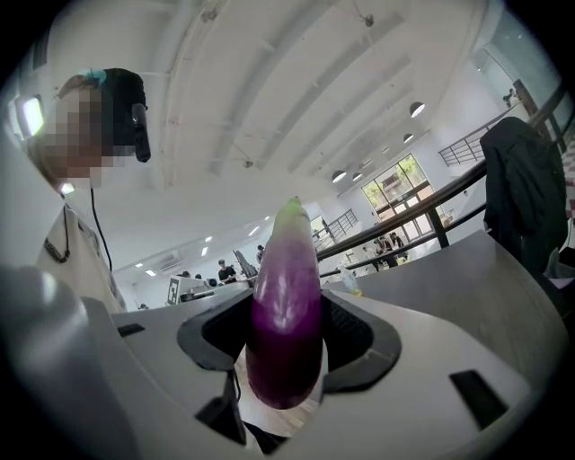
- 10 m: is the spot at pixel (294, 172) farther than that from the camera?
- no
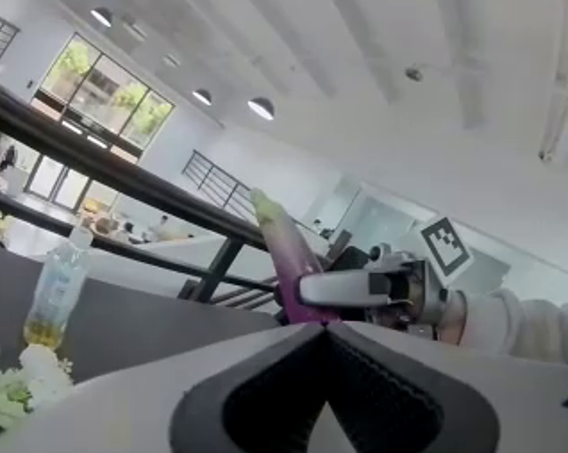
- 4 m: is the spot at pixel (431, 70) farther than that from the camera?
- no
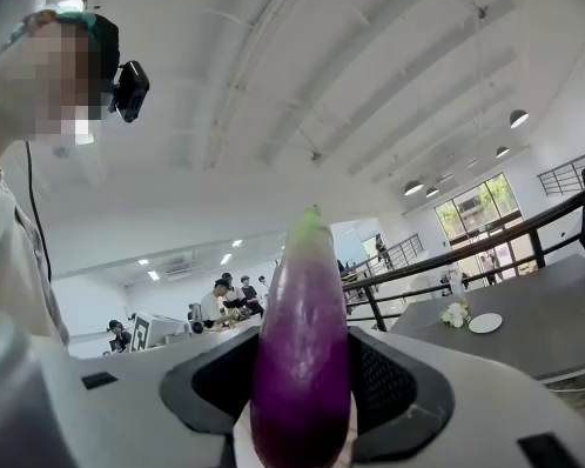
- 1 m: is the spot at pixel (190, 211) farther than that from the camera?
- yes
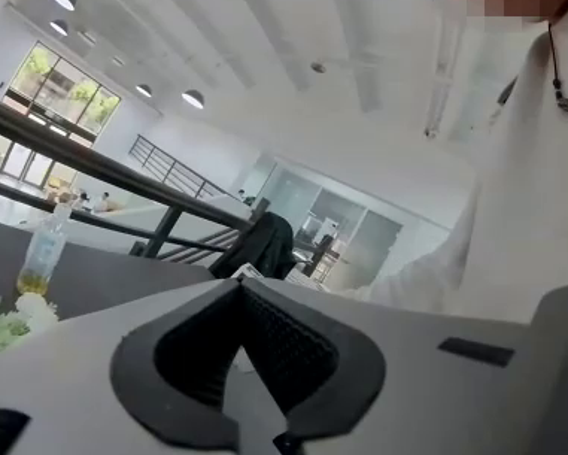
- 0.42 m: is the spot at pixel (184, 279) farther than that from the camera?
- yes
